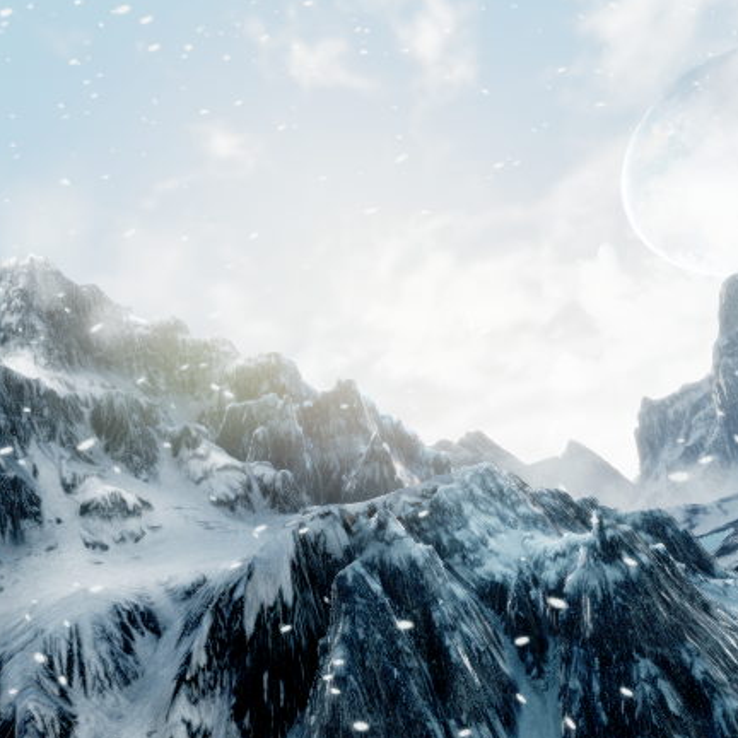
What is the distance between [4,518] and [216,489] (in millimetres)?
7398

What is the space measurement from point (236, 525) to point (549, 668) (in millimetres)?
14431

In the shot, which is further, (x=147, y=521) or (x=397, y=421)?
(x=397, y=421)

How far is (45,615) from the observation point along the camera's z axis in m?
12.1

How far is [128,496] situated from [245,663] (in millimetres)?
12930

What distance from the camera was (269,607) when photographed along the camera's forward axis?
9.28m

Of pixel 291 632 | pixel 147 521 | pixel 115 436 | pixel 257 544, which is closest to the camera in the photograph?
pixel 291 632

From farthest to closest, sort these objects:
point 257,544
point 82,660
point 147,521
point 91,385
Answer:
point 91,385 → point 147,521 → point 257,544 → point 82,660

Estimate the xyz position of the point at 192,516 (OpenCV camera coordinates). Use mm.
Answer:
(-5985, 4959, 20576)

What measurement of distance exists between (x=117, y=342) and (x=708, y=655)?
36.0 m

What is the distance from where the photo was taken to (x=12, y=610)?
44.4 feet

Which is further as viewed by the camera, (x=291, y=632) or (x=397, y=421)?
(x=397, y=421)

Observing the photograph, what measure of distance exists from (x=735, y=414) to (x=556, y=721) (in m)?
86.1

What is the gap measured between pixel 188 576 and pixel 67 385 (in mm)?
18853

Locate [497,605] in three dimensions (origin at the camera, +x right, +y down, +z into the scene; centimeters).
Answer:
(211, 370, 912)

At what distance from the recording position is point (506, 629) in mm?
8752

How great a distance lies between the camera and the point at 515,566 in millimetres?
9741

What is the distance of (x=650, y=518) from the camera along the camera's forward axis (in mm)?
11861

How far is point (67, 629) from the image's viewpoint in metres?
10.5

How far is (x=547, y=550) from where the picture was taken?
9.67m

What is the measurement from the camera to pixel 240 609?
9778 millimetres

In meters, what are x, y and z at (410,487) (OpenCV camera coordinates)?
(0.94, 2.39, 11.70)

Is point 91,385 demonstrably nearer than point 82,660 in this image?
No
